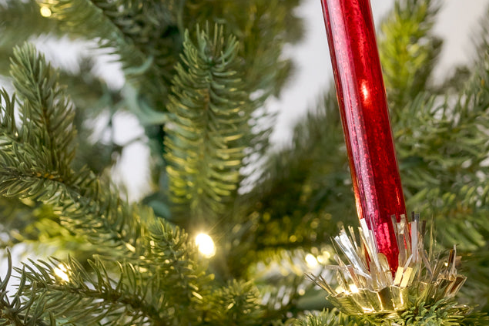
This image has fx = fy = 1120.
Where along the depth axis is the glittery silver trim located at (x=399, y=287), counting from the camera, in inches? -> Approx. 12.4 inches.
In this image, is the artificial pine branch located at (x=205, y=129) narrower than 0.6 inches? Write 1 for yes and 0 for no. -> 0
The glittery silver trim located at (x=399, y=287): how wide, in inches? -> Approx. 1.4 inches.
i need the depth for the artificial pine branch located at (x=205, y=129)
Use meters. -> Approx. 0.378 meters.
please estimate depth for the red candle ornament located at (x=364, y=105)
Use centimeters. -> Approx. 32.7 centimeters.
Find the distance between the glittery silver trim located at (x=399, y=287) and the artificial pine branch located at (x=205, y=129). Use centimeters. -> Approx. 9.8 centimeters.
